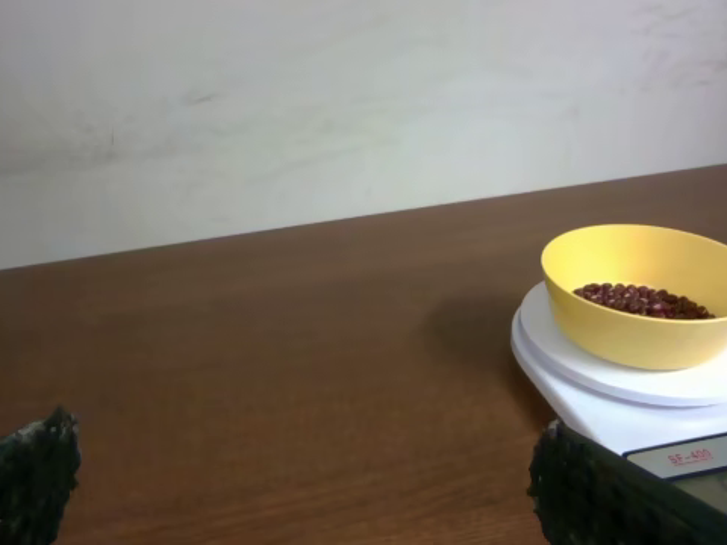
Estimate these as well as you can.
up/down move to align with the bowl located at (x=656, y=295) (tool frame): down: 0.091 meters
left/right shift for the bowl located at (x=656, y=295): right: 0.240 meters
